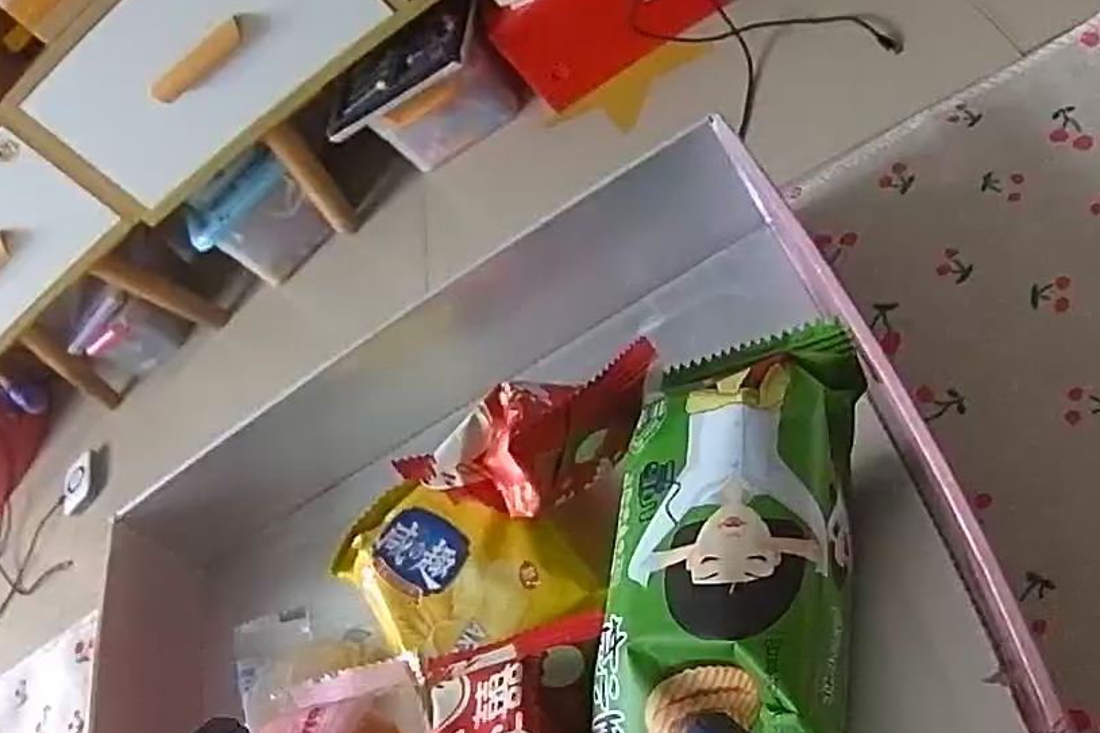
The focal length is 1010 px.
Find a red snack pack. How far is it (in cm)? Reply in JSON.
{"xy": [523, 448], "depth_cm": 23.6}
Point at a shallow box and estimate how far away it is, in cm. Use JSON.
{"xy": [687, 247], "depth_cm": 29.2}
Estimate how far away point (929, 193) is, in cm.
25.9
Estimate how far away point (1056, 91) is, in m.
0.24
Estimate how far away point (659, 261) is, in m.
0.30
